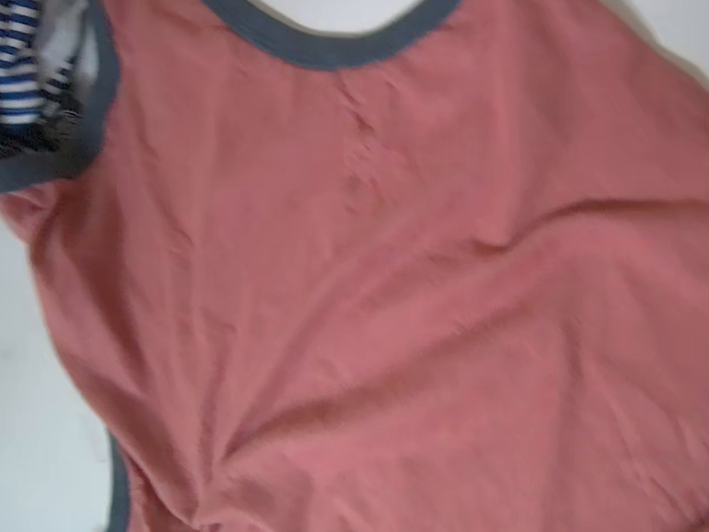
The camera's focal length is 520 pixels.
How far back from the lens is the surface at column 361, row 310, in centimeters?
I'd say 26.6 centimeters.
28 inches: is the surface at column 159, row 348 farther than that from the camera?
No
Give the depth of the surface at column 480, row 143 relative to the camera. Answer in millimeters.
The depth is 229 millimeters.
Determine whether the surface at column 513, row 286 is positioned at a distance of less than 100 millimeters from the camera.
No
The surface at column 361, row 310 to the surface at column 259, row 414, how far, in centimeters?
~9.4 centimeters
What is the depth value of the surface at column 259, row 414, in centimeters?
Approximately 30.9 centimeters.
